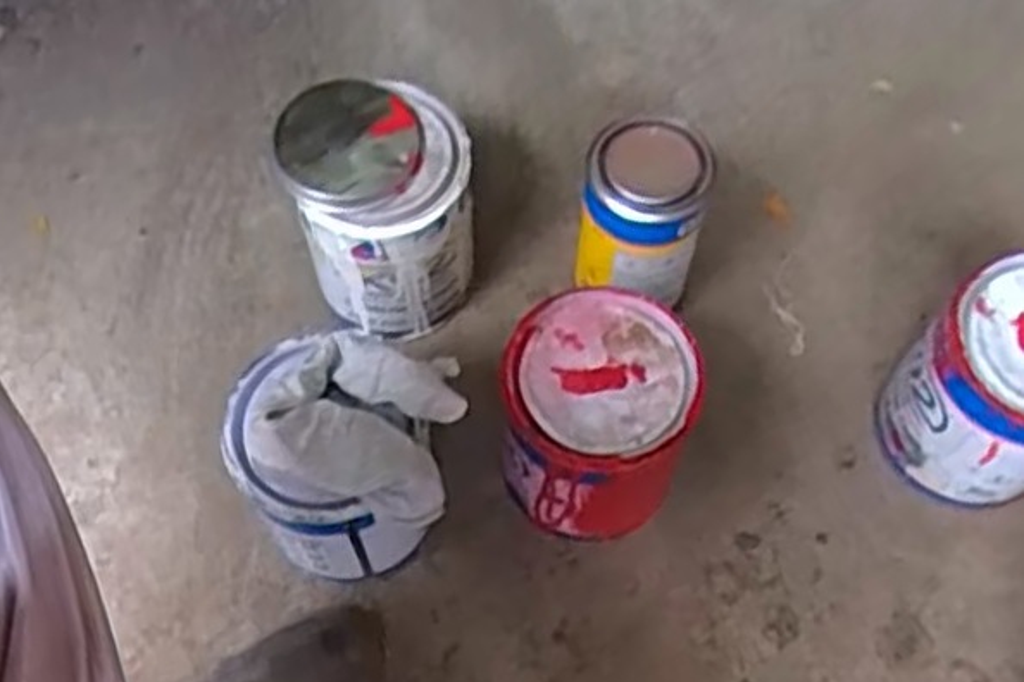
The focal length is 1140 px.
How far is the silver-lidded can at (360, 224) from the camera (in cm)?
70.6
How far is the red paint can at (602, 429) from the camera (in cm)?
65.5
